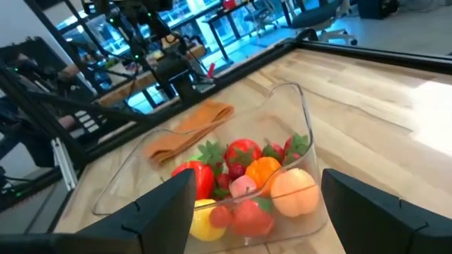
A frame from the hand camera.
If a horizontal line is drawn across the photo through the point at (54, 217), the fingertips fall above it.
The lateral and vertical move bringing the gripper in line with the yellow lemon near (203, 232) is 5.3cm to the left and 13.2cm down.
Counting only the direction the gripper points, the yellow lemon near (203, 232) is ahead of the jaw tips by 11.7cm.
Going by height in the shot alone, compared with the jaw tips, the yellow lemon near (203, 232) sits lower.
